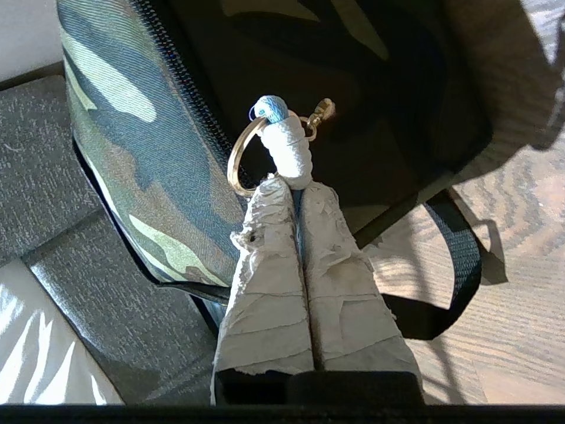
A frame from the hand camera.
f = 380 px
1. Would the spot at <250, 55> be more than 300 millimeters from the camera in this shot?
No.
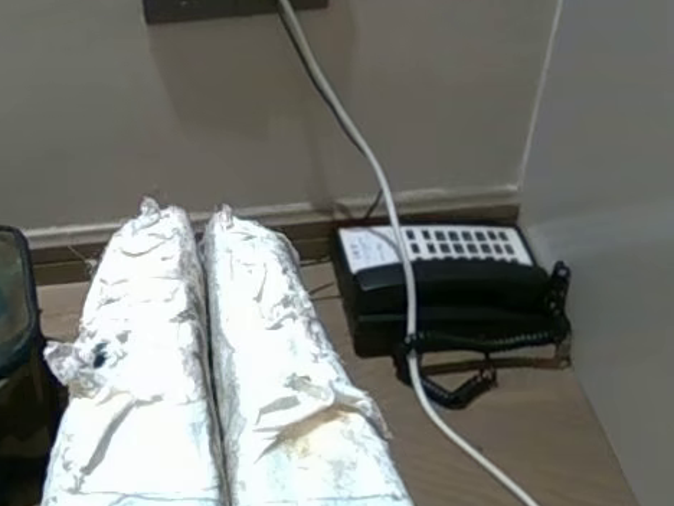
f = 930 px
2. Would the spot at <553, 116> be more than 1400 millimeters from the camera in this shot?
No.
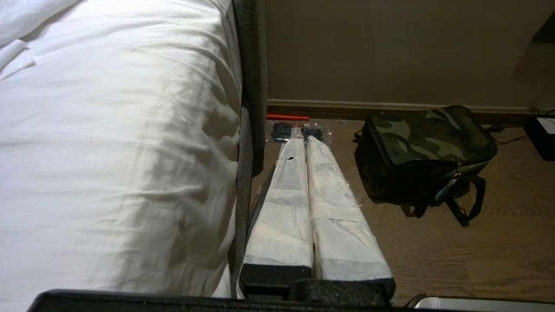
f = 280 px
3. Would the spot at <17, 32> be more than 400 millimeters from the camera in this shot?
No.
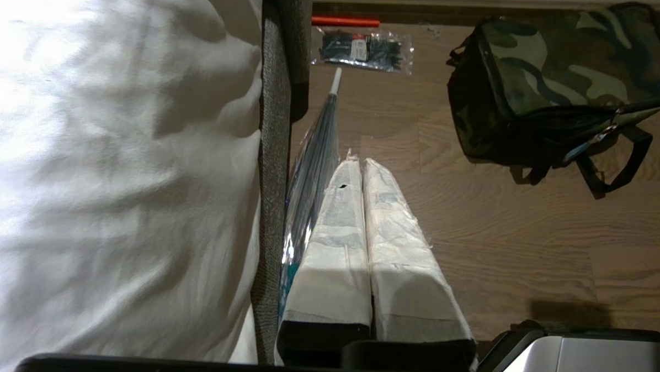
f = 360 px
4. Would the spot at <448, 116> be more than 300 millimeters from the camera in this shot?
Yes.
